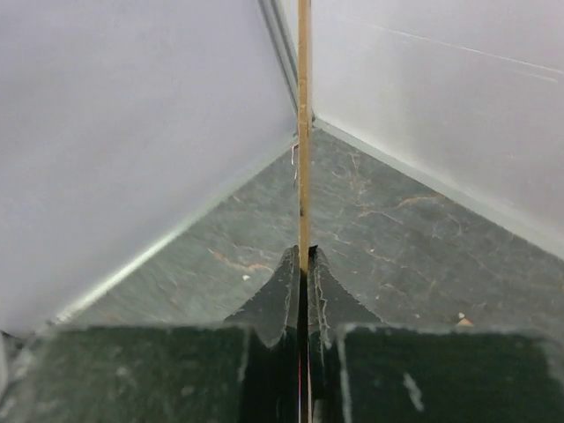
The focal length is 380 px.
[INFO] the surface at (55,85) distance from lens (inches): 23
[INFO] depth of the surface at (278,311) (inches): 3
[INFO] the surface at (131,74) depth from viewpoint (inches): 25
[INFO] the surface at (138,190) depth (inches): 29
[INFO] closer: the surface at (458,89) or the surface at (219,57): surface at (458,89)
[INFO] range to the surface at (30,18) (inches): 21
